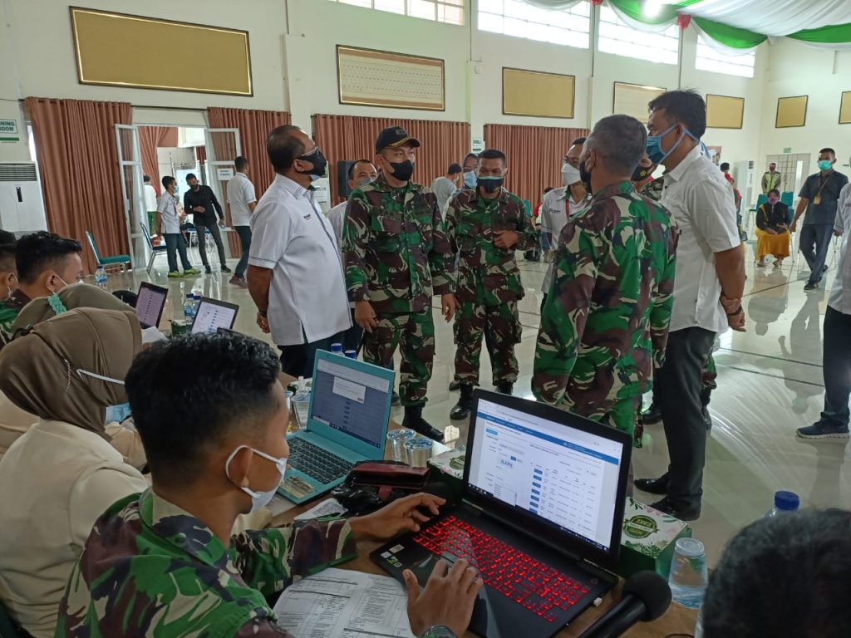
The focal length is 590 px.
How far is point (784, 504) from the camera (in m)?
1.134
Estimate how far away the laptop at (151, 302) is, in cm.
316.4
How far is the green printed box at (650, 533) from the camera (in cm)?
110.9
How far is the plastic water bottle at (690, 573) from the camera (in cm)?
108.2
